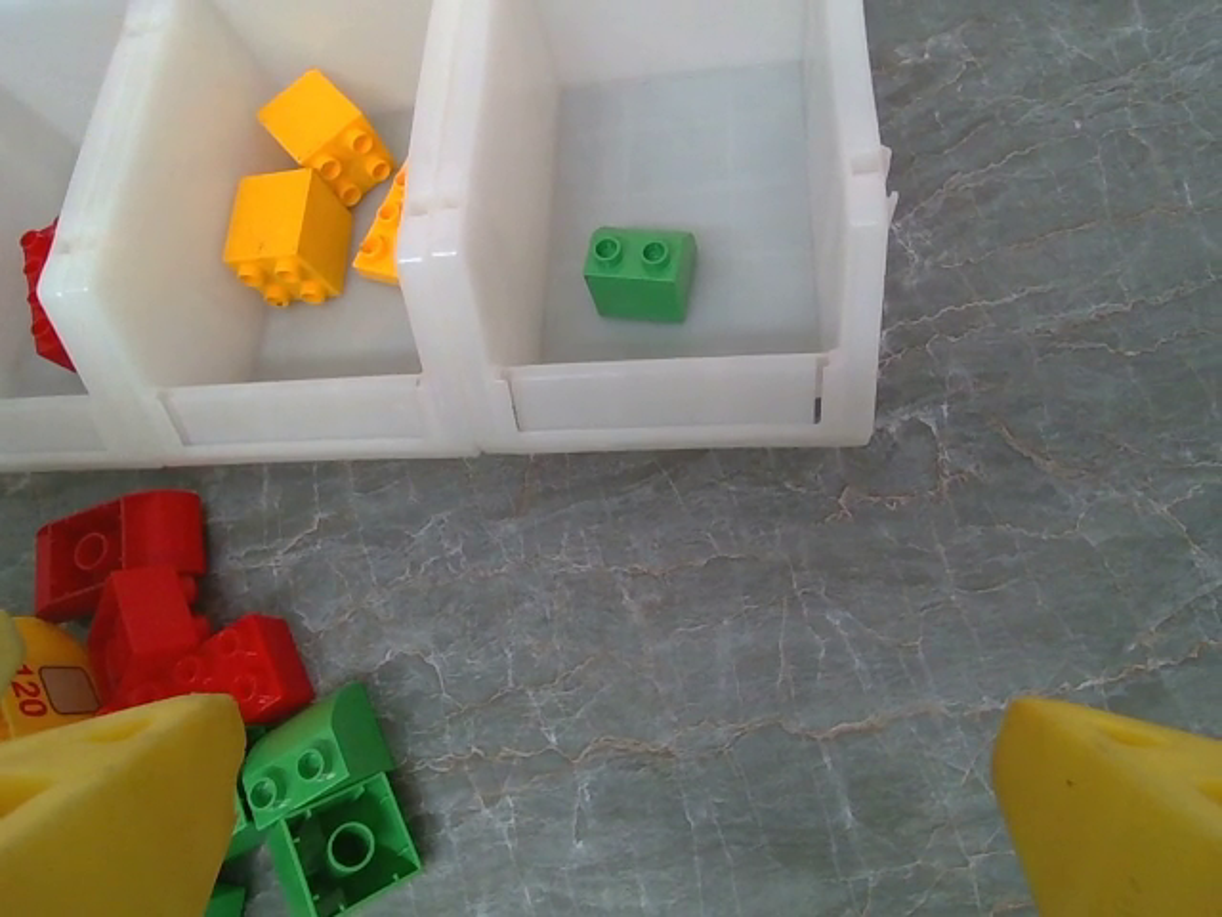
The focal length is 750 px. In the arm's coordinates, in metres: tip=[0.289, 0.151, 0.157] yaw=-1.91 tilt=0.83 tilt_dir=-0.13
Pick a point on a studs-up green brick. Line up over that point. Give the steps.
Studs-up green brick: at (638, 268)
Spot straight below the gripper: (726, 731)
Offset right in the image: about -0.018 m
Offset up in the image: about 0.142 m
Image right, in the arm's axes = (cos(yaw), sin(yaw)) = (cos(-1.91), sin(-1.91)) = (-0.333, -0.943)
Image up, in the arm's axes = (-sin(yaw), cos(yaw)) = (0.943, -0.333)
Move = offset right * image right + offset up * image up = -0.018 * (-0.333, -0.943) + 0.142 * (0.943, -0.333) = (0.140, -0.030) m
Target = tip + move = (0.289, 0.151) + (0.140, -0.030) = (0.429, 0.121) m
Distance to move = sqrt(0.140^2 + (-0.030)^2) = 0.143 m
Lined up already (within 0.02 m)? 0.143 >= 0.02, so no
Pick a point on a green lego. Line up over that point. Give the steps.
Green lego: at (340, 851)
Spot straight below the gripper: (726, 731)
Offset right in the image: about -0.113 m
Offset up in the image: about -0.034 m
Image right, in the arm's axes = (cos(yaw), sin(yaw)) = (cos(-1.91), sin(-1.91)) = (-0.333, -0.943)
Image up, in the arm's axes = (-sin(yaw), cos(yaw)) = (0.943, -0.333)
Move = offset right * image right + offset up * image up = -0.113 * (-0.333, -0.943) + (-0.034) * (0.943, -0.333) = (0.006, 0.118) m
Target = tip + move = (0.289, 0.151) + (0.006, 0.118) = (0.295, 0.269) m
Distance to move = sqrt(0.006^2 + 0.118^2) = 0.118 m
Lined up already (within 0.02 m)? 0.118 >= 0.02, so no
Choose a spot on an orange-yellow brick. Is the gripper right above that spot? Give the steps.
Orange-yellow brick: at (312, 119)
Spot straight below the gripper: (726, 731)
Offset right in the image: about -0.147 m
Offset up in the image: about 0.225 m
Image right, in the arm's axes = (cos(yaw), sin(yaw)) = (cos(-1.91), sin(-1.91)) = (-0.333, -0.943)
Image up, in the arm's axes = (-sin(yaw), cos(yaw)) = (0.943, -0.333)
Move = offset right * image right + offset up * image up = -0.147 * (-0.333, -0.943) + 0.225 * (0.943, -0.333) = (0.261, 0.064) m
Target = tip + move = (0.289, 0.151) + (0.261, 0.064) = (0.550, 0.215) m
Distance to move = sqrt(0.261^2 + 0.064^2) = 0.269 m
Lined up (within 0.02 m)? 0.269 >= 0.02, so no
